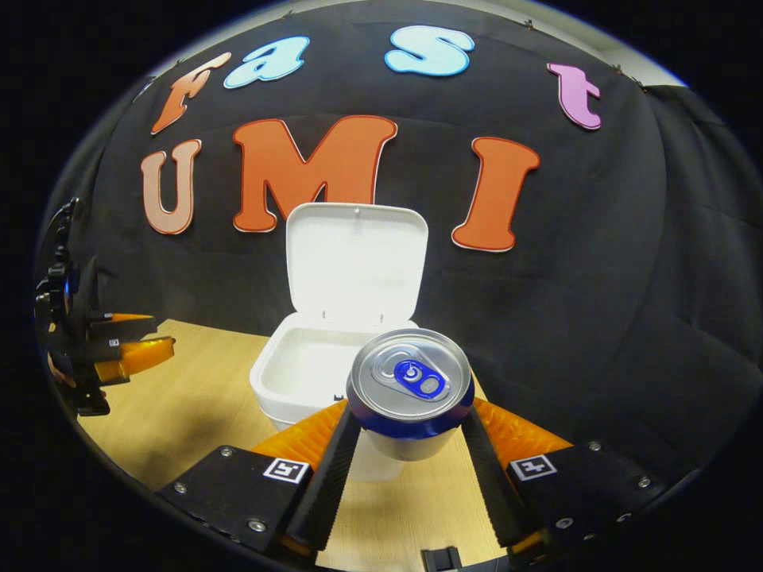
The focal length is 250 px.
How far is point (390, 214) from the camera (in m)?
0.29
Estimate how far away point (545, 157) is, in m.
0.40
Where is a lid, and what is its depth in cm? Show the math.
Pixel: (356, 243)
Edge pixels: (286, 259), (423, 268)
Size in pixels = √((423 − 286)² + (268 − 259)²) = 137 px
Real size ≈ 18.4 cm
Depth = focal length × real size ÷ size in pixels = 250 × 18.4 ÷ 137 = 33.6 cm
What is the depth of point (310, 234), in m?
0.29
